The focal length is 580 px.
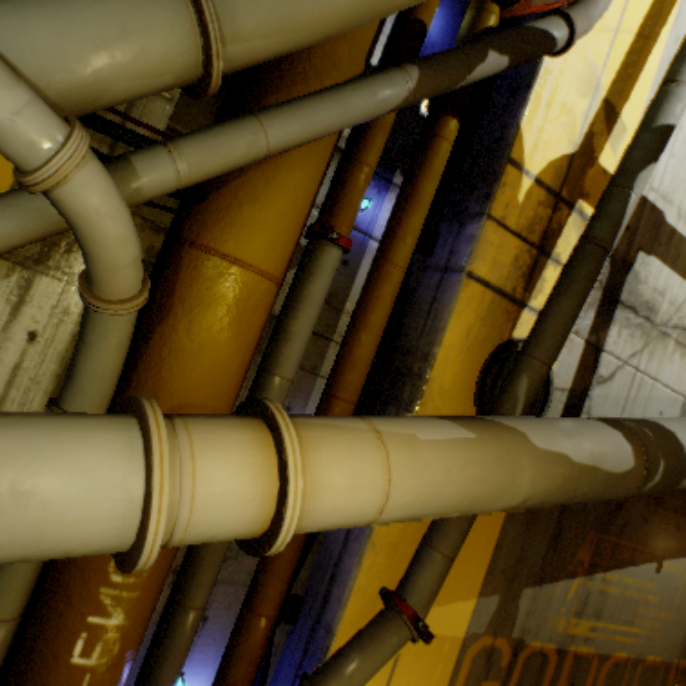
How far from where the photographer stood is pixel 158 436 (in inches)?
80.5

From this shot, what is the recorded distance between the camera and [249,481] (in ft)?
7.41

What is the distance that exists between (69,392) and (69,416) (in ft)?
2.50

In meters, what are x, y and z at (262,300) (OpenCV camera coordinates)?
(-0.47, -0.25, 3.24)

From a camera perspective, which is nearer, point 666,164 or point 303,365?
point 303,365

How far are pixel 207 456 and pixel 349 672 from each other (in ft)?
7.93

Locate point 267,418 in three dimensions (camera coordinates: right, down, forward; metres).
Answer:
(-0.33, 0.30, 2.44)

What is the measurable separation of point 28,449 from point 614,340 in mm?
5087

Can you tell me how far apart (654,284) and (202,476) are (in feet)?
16.7

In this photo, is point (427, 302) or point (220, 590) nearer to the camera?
point (220, 590)

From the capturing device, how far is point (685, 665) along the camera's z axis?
23.8 feet

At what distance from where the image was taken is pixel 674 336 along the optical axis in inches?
240

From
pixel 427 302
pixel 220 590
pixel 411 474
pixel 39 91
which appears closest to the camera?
pixel 39 91

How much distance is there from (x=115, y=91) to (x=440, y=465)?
2.20 m

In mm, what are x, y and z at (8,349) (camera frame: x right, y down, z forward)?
(-1672, 27, 2751)

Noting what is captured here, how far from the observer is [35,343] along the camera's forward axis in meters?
2.82

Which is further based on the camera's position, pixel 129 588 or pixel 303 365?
pixel 303 365

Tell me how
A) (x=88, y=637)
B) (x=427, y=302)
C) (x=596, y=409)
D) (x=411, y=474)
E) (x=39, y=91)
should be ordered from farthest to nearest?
(x=596, y=409) > (x=427, y=302) > (x=88, y=637) > (x=411, y=474) > (x=39, y=91)

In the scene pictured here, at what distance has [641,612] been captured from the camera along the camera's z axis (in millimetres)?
6555

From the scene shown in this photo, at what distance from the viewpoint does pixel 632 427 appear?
392 centimetres

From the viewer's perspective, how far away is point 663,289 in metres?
5.87

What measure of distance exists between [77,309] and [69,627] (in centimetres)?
161

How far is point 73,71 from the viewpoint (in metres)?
2.07
